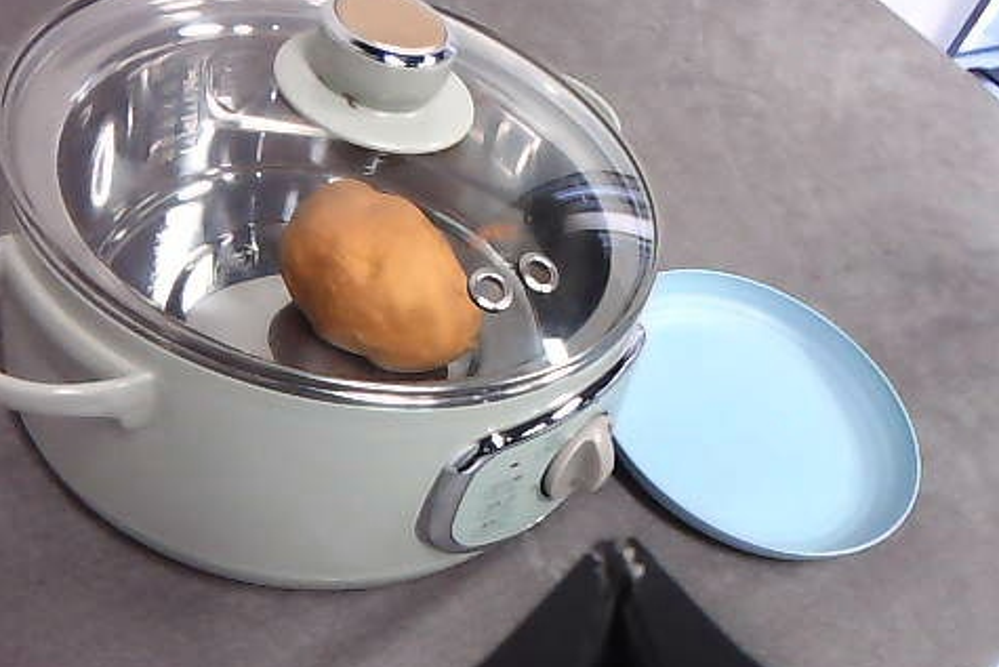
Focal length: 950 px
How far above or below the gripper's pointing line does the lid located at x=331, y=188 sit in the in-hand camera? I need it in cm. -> up 0.5
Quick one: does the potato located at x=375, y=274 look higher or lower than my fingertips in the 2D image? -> higher
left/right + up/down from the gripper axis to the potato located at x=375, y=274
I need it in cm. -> left 9.5 and down 2.2
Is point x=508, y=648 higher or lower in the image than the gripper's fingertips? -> lower
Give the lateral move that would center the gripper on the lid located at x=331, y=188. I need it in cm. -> left 12.2
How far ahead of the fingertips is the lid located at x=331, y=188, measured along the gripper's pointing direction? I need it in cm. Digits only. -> 29.5
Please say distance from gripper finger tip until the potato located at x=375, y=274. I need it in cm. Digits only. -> 27.2
